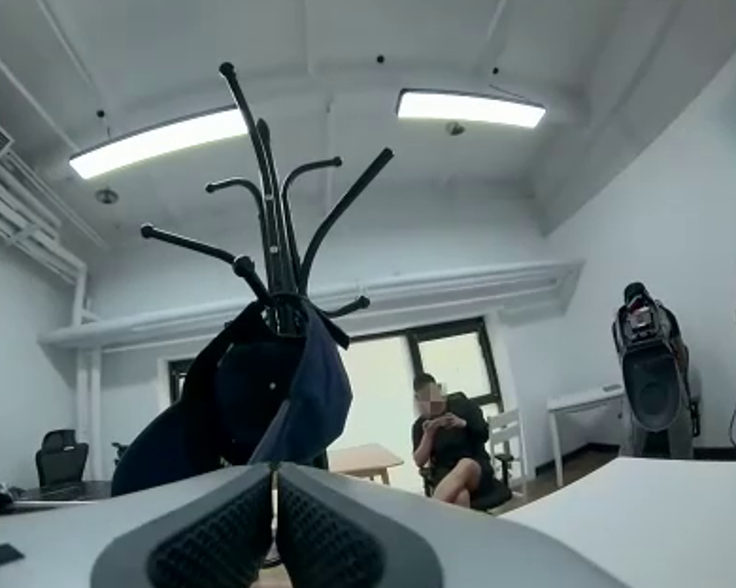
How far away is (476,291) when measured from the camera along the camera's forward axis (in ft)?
9.835

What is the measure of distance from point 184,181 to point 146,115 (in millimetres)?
769

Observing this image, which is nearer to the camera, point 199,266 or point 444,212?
point 199,266

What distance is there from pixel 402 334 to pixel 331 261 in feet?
3.579

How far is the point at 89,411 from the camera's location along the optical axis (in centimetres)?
167.9

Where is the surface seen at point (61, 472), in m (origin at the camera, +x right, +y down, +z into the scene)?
(-2.127, 1.280, 1.016)

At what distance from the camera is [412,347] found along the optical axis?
9.895ft

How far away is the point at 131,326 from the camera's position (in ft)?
6.046

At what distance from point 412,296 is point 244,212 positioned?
2.000 meters

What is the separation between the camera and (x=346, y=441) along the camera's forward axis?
2.657m

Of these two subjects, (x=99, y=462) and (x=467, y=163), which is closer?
(x=99, y=462)

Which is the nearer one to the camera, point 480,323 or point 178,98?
point 178,98

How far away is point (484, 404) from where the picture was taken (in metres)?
2.983

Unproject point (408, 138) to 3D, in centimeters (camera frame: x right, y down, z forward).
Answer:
(42.4, -142.6, 259.9)

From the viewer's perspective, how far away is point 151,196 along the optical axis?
7.455 ft

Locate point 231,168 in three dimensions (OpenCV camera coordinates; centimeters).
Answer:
(-120.7, -122.3, 238.4)

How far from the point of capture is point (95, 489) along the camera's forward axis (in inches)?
39.78

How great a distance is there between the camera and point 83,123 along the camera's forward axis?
1.369 metres

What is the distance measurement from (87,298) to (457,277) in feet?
12.228

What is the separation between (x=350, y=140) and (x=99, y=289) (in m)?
2.978

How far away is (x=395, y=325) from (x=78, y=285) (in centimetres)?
321.4
